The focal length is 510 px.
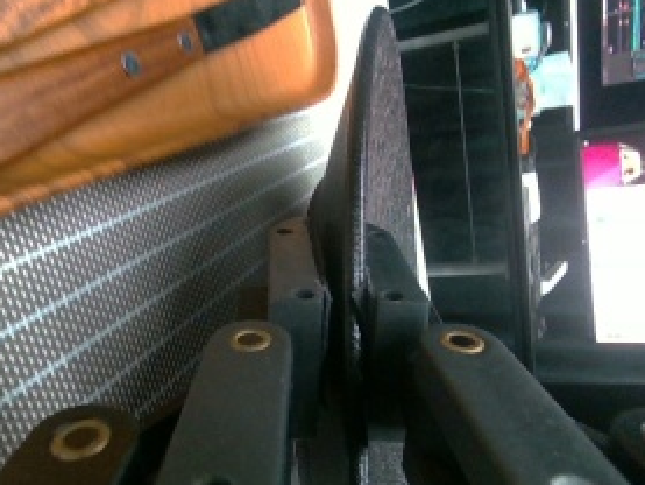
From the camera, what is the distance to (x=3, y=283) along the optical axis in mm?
102

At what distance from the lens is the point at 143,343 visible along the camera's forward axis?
0.140 m

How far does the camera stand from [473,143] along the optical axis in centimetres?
177.9

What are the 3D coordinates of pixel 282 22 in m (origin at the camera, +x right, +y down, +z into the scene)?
(-0.018, -0.098, 0.225)

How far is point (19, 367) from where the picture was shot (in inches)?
4.12

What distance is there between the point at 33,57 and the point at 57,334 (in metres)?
0.064

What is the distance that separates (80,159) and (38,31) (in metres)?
0.028

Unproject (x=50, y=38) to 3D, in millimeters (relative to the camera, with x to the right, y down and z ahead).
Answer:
(-64, -48, 114)

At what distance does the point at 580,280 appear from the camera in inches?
64.69

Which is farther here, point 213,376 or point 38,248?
point 38,248

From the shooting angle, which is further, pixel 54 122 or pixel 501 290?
pixel 501 290

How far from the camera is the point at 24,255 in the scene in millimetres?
107

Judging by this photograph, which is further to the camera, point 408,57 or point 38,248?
point 408,57

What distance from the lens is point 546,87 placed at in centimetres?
128.2

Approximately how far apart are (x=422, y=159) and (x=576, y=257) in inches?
22.94

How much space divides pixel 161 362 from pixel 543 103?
1.350 metres

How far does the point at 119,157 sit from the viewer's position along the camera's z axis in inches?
4.68

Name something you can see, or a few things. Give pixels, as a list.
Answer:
- dark plate (369,180)
